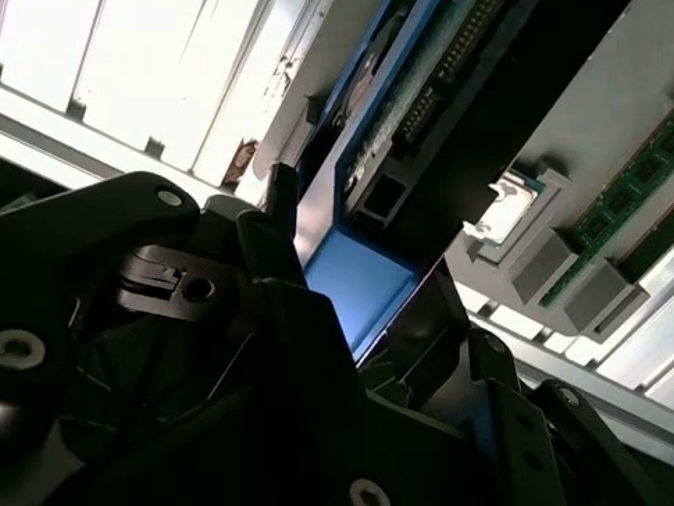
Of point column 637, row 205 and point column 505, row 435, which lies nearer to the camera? point column 505, row 435
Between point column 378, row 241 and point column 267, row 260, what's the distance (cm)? 2.5 cm
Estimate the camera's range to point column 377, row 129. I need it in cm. 12.8 cm
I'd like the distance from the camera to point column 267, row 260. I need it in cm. 10.7 cm
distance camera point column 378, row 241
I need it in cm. 11.7 cm
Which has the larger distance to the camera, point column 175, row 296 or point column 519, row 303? point column 519, row 303
